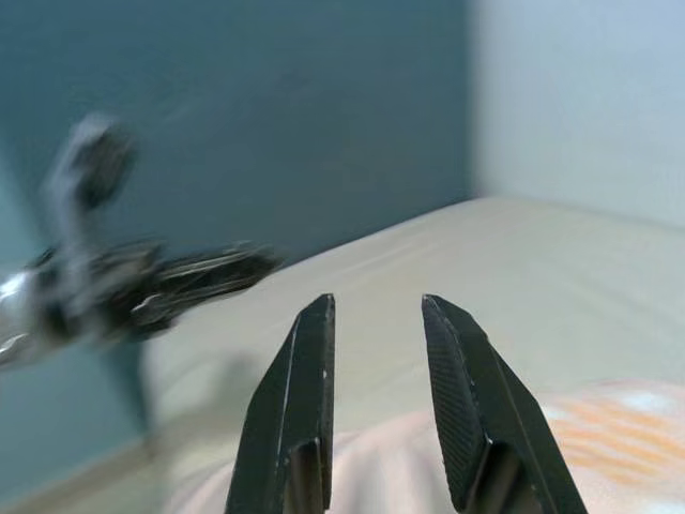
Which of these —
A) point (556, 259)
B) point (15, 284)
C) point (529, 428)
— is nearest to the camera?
point (529, 428)

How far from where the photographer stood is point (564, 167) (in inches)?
33.39

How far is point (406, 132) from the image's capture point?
84.9 centimetres

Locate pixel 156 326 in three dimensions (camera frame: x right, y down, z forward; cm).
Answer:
(-11.0, 4.3, 25.4)

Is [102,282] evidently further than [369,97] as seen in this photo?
No

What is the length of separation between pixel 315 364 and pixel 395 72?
81.8cm

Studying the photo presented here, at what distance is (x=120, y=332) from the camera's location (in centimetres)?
24.7

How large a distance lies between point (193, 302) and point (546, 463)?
223 millimetres

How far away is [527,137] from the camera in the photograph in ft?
2.934

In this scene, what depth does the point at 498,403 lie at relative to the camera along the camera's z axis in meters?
0.073

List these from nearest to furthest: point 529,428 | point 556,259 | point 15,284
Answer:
point 529,428 → point 15,284 → point 556,259

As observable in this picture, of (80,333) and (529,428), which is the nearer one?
(529,428)

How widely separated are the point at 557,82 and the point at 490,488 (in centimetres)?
91.0

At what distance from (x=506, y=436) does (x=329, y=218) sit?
770mm

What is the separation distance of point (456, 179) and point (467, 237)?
153 mm

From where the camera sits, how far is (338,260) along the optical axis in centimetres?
84.7

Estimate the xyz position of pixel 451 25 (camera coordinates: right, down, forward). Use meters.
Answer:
(0.206, -0.438, 0.832)

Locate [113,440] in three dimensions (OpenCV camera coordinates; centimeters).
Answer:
(-46.6, 38.0, 87.3)

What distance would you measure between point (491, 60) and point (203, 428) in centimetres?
85.9

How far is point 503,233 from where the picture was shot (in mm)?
849

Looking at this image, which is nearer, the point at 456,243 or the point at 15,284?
the point at 15,284

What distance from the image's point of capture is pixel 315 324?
91 millimetres

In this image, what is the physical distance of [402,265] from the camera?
807mm
